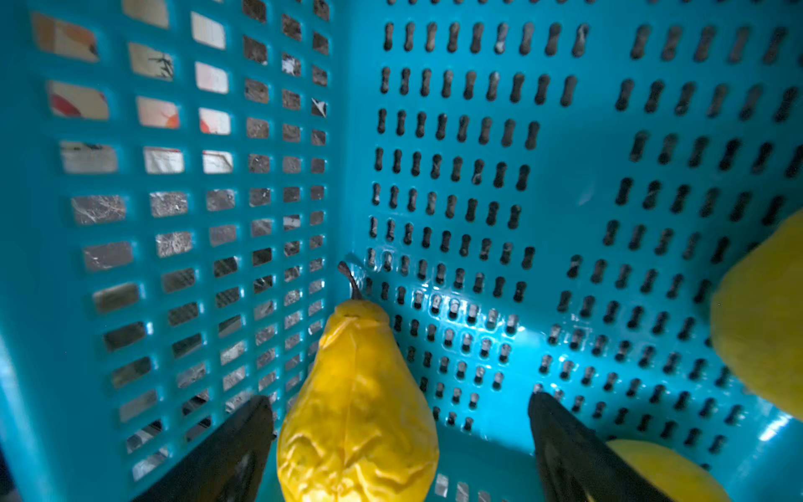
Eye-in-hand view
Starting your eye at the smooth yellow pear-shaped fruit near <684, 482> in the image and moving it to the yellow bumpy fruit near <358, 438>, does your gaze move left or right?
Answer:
left
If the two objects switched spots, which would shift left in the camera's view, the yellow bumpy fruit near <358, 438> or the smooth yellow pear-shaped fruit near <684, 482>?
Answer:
the smooth yellow pear-shaped fruit
